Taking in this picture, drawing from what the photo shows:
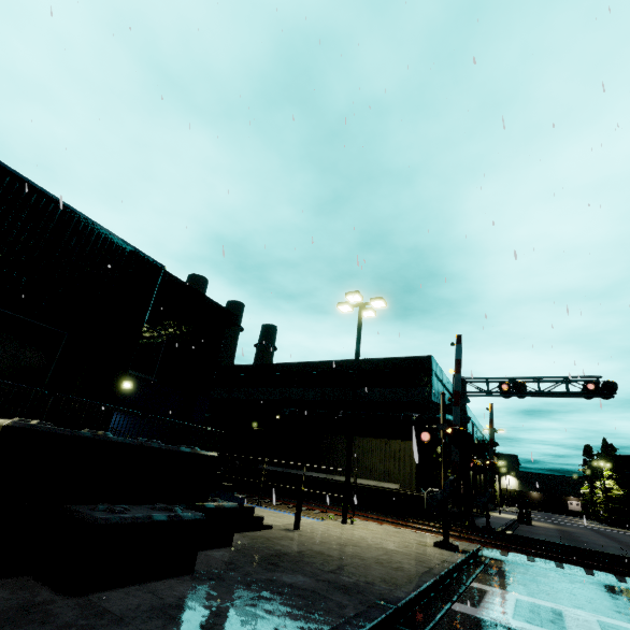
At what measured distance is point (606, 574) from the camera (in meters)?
11.2

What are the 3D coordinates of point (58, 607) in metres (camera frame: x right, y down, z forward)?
(-2.82, 3.24, 3.59)

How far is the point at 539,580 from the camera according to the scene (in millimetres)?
9867

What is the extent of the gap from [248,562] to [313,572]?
1234 mm

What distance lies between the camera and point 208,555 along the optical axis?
252 inches

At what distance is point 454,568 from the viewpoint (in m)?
8.69

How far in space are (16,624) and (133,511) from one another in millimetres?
1863

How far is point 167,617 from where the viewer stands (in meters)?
3.75

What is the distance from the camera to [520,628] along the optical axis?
585 cm

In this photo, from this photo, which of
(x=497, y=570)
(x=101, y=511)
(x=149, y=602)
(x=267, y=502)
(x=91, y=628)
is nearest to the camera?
(x=91, y=628)

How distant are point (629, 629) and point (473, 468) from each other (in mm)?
15595

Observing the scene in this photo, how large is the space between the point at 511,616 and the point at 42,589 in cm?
778

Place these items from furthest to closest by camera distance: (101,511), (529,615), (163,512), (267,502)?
(267,502)
(529,615)
(163,512)
(101,511)

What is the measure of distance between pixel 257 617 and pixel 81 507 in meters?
2.85

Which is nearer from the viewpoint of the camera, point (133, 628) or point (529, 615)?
point (133, 628)

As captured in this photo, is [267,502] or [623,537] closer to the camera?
[267,502]

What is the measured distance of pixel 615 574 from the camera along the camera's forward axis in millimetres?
11027

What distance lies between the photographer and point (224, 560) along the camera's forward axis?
6218 millimetres

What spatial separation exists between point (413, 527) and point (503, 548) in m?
3.31

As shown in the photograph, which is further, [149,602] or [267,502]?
[267,502]

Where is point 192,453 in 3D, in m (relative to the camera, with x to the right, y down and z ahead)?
(-2.47, 2.83, 6.78)

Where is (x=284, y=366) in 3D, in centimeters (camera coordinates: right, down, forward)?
(-296, 507, 3255)

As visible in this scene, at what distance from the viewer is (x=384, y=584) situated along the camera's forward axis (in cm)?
625
